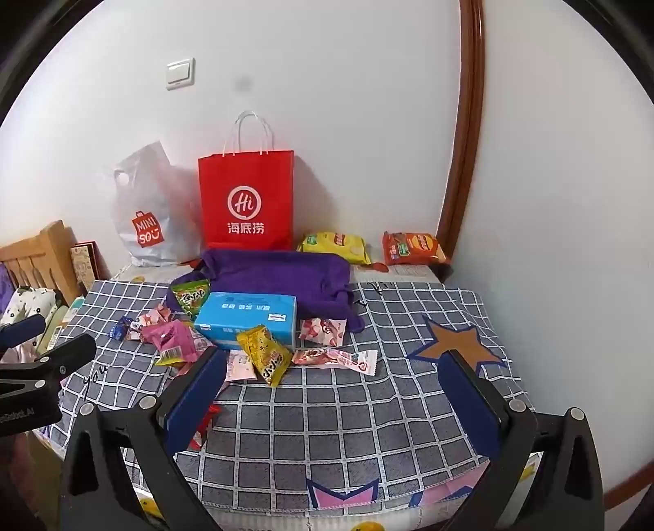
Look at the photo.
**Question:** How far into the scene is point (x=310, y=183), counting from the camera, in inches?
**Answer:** I'd estimate 25.7 in.

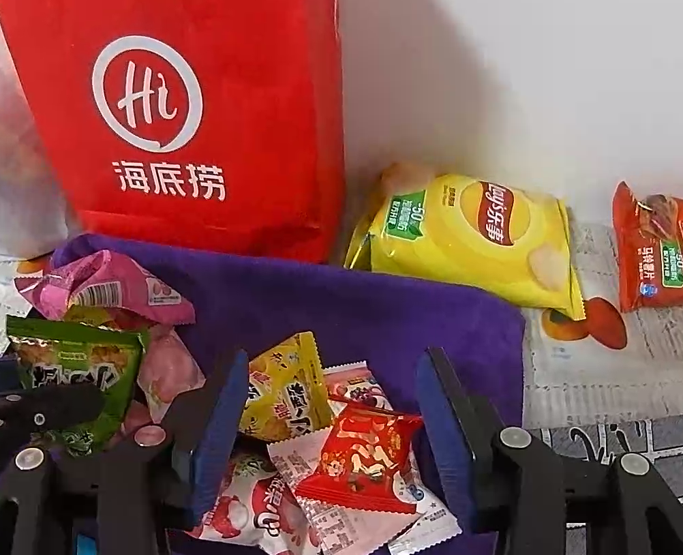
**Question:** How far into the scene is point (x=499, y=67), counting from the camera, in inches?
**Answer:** I'd estimate 11.2 in.

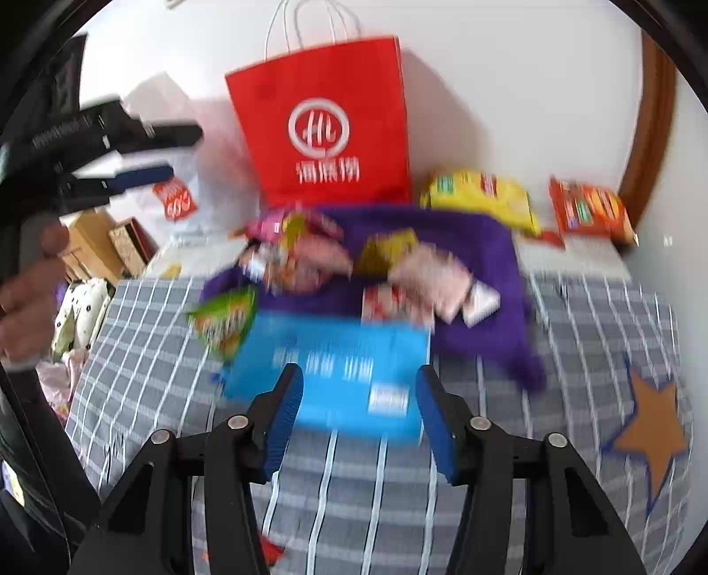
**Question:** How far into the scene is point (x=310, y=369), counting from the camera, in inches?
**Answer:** I'd estimate 7.6 in.

